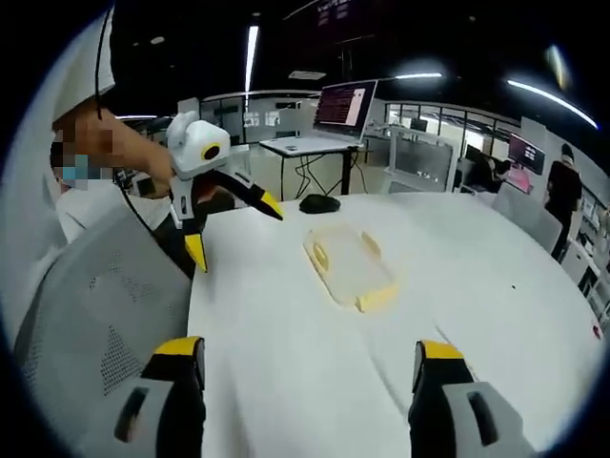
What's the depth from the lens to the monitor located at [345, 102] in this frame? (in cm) approx. 59.6 cm
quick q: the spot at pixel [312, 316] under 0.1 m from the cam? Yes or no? no
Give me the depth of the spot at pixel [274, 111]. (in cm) approx. 440.0 cm
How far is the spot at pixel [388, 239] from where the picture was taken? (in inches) approx. 15.6 in
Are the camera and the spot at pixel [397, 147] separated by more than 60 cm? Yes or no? yes
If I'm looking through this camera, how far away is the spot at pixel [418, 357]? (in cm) approx. 8.2 cm
